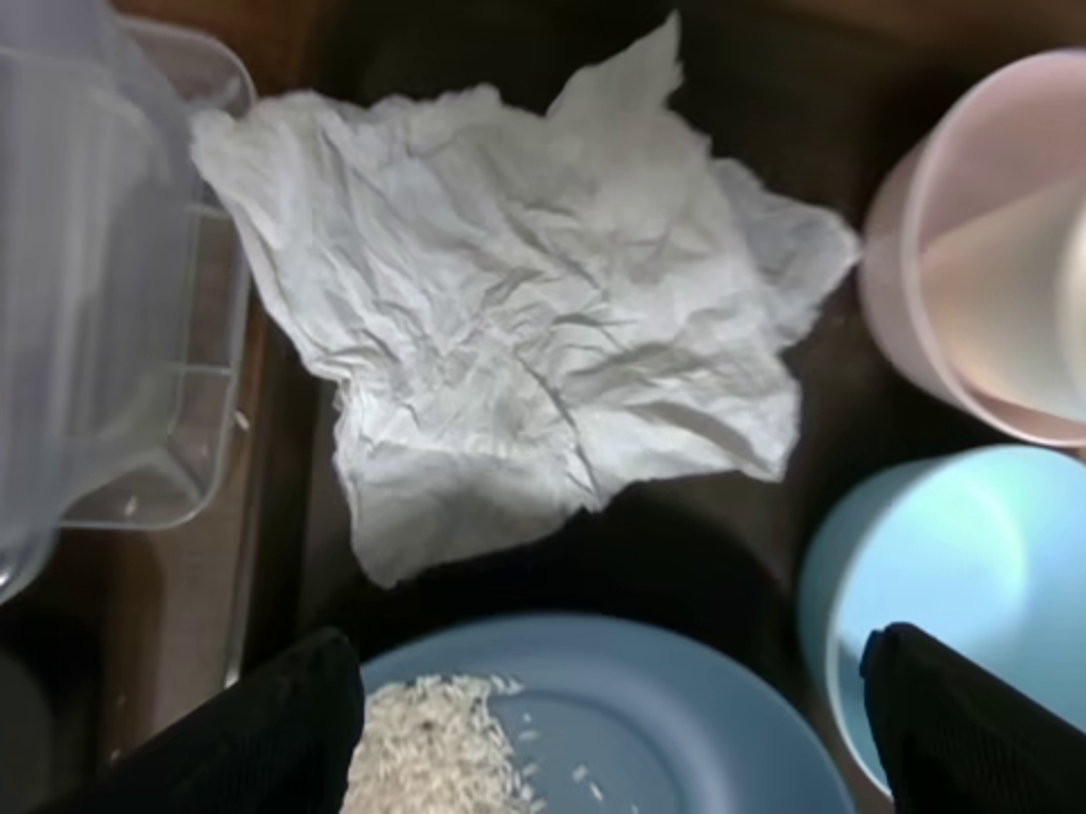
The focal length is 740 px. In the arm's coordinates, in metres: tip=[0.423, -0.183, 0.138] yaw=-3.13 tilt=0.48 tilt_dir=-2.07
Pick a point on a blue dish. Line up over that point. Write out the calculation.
Blue dish: at (659, 724)
Going straight down, the gripper lands at: (496, 497)
Offset right in the picture ≈ 0.054 m
Offset up in the picture ≈ -0.079 m
Picture right, in the arm's axes = (cos(yaw), sin(yaw)) = (cos(-3.13), sin(-3.13)) = (-1.000, -0.012)
Picture up, in the arm's axes = (-sin(yaw), cos(yaw)) = (0.012, -1.000)
Move = offset right * picture right + offset up * picture up = 0.054 * (-1.000, -0.012) + (-0.079) * (0.012, -1.000) = (-0.055, 0.078) m
Target = tip + move = (0.423, -0.183) + (-0.055, 0.078) = (0.368, -0.105) m
Distance to move = sqrt((-0.055)^2 + 0.078^2) = 0.095 m
Already lined up (within 0.02 m)? 0.095 >= 0.02, so no
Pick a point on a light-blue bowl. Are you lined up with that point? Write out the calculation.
Light-blue bowl: at (987, 546)
Going straight down, the gripper lands at: (496, 497)
Offset right in the picture ≈ 0.179 m
Offset up in the picture ≈ -0.023 m
Picture right, in the arm's axes = (cos(yaw), sin(yaw)) = (cos(-3.13), sin(-3.13)) = (-1.000, -0.012)
Picture up, in the arm's axes = (-sin(yaw), cos(yaw)) = (0.012, -1.000)
Move = offset right * picture right + offset up * picture up = 0.179 * (-1.000, -0.012) + (-0.023) * (0.012, -1.000) = (-0.179, 0.021) m
Target = tip + move = (0.423, -0.183) + (-0.179, 0.021) = (0.244, -0.162) m
Distance to move = sqrt((-0.179)^2 + 0.021^2) = 0.180 m
Lined up (within 0.02 m)? 0.180 >= 0.02, so no
